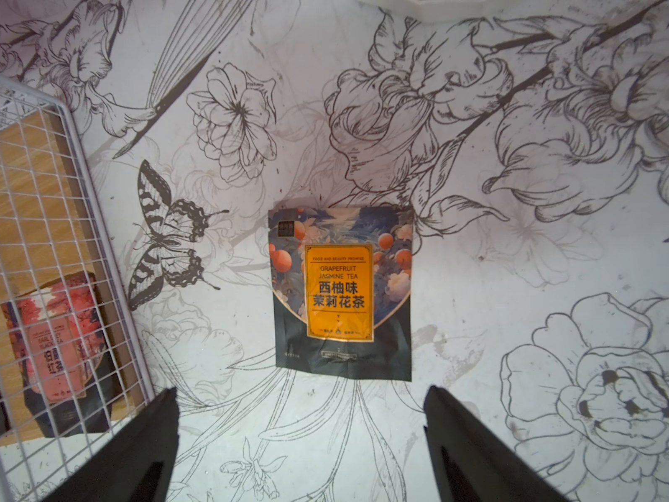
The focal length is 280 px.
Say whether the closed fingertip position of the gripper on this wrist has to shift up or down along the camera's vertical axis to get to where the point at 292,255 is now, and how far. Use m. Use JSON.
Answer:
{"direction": "up", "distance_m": 0.047}

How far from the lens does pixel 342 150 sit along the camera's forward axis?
157mm

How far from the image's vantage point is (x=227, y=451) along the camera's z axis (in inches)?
7.01

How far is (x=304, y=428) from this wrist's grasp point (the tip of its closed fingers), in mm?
93

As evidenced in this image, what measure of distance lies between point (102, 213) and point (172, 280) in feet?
0.213

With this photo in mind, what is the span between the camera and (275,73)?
0.156 meters

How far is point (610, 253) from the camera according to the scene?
153mm

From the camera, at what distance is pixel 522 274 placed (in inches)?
6.17

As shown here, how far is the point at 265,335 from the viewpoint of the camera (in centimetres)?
17.0

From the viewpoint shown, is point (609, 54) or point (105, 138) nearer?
point (609, 54)

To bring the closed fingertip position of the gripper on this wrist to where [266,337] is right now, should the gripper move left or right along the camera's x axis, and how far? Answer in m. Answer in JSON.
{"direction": "left", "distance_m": 0.031}

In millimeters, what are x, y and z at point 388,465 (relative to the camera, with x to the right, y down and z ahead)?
(30, 116, 170)

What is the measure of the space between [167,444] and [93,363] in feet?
0.356

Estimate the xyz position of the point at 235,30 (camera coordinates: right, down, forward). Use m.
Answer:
(-0.058, -0.119, 0.155)

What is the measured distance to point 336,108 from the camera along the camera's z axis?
15.5 centimetres

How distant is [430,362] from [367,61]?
0.512 feet

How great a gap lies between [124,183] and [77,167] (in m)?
0.033

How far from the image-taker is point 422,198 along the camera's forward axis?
15.7 cm

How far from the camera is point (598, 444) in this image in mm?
162

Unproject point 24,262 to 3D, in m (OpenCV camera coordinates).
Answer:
(-0.207, 0.008, 0.165)

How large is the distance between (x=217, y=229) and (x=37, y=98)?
0.132 metres

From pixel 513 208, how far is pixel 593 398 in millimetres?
98

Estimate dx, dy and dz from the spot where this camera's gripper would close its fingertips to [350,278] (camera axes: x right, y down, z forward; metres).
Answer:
(0.019, -0.035, 0.063)
